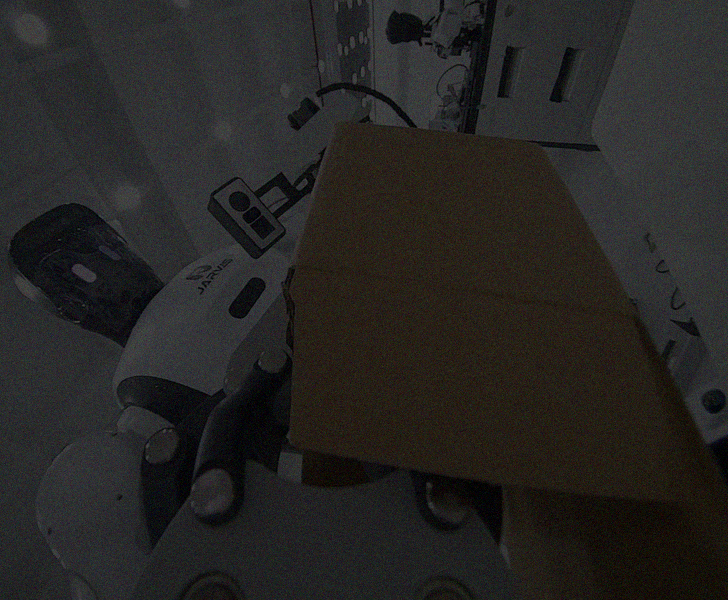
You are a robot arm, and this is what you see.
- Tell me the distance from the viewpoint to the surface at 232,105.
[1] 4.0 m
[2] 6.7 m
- [1]
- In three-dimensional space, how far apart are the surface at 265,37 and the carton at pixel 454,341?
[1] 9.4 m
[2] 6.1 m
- [2]
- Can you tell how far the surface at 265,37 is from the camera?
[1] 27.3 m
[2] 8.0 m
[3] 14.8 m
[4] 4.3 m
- [4]
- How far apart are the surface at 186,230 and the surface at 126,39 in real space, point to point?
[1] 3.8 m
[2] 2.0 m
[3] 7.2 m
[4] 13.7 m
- [2]
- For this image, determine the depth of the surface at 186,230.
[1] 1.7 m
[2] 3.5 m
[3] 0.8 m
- [2]
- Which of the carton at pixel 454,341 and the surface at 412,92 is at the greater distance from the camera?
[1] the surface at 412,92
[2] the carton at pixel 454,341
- [1]
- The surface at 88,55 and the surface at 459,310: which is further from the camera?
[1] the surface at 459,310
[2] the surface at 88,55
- [2]
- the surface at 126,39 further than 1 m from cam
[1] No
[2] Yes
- [2]
